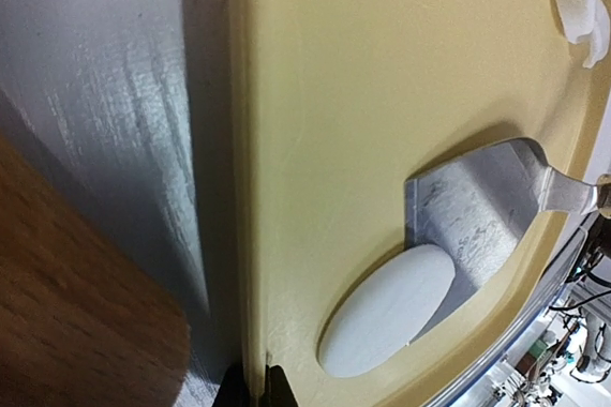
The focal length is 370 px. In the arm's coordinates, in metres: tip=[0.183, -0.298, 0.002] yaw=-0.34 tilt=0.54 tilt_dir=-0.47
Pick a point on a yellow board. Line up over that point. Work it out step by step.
Yellow board: at (388, 59)
Where the gripper would land: (259, 376)
Gap right in the image: about 0.028 m
Gap up in the image: about 0.082 m
Image right, in the arm's axes = (cos(yaw), sin(yaw)) = (cos(-0.34), sin(-0.34)) = (0.943, -0.333)
Image up, in the arm's axes = (-sin(yaw), cos(yaw)) = (0.333, 0.943)
Move = gap right * image right + gap up * image up = 0.028 * (0.943, -0.333) + 0.082 * (0.333, 0.943) = (0.054, 0.068) m
Target = tip + move = (0.183, -0.298) + (0.054, 0.068) = (0.237, -0.230) m
Distance to move = sqrt(0.054^2 + 0.068^2) = 0.087 m
Already lined up (within 0.02 m)? 0.087 >= 0.02, so no
